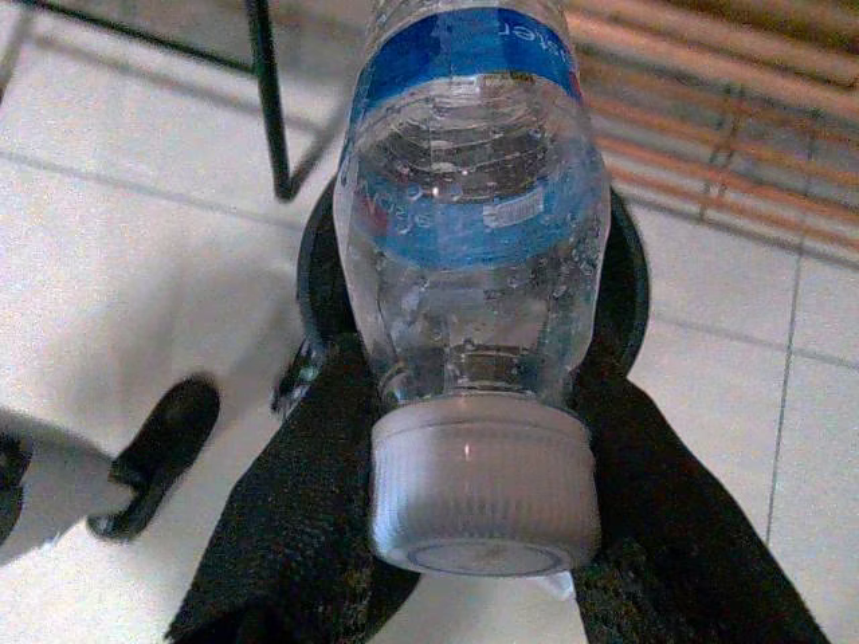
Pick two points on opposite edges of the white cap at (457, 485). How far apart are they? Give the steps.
Physical span ≈ 2.7 cm
Endpoints: (372, 485), (595, 485)
Apparent span = 595 - 372 = 223 px
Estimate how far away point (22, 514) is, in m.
0.341
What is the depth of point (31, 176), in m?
0.637
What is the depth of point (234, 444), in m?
0.590
